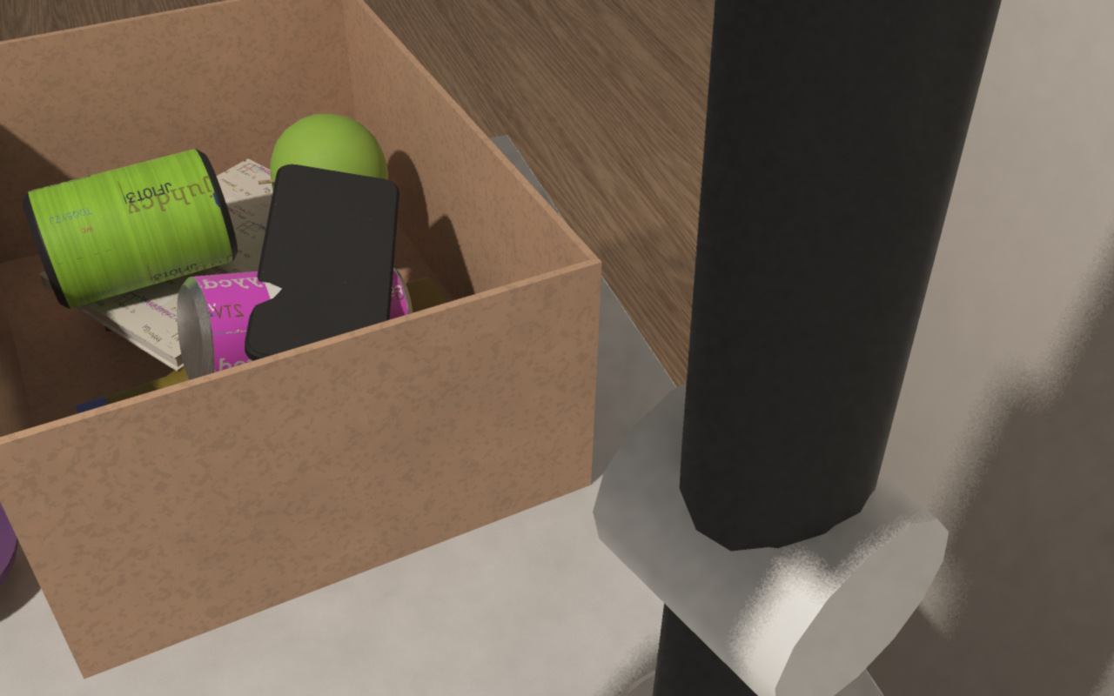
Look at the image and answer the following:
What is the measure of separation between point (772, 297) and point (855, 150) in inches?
1.95

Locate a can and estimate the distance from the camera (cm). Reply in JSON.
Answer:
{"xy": [130, 227], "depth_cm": 66.1}

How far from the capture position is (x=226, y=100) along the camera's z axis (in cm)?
85.0

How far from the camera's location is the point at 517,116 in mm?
2281

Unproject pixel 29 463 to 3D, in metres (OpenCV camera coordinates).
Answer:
(-0.229, 0.050, 0.483)

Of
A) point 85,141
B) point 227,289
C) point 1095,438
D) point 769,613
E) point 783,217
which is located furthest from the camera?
point 85,141

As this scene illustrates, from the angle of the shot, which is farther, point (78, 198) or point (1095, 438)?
point (1095, 438)

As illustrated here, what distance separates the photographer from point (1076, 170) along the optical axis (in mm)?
707

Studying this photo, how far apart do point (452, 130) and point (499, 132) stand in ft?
5.086

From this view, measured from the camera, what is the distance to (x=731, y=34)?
259 millimetres

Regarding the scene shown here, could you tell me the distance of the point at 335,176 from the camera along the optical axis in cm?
68.7

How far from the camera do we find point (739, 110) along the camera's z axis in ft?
0.872

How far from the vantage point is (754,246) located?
28.6 centimetres

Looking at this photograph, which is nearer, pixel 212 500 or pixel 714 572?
pixel 714 572

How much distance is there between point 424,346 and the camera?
0.551m

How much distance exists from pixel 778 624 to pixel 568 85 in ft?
6.996

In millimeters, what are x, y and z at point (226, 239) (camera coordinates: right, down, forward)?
(-204, -67, 689)

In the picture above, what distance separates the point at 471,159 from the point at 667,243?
1284mm
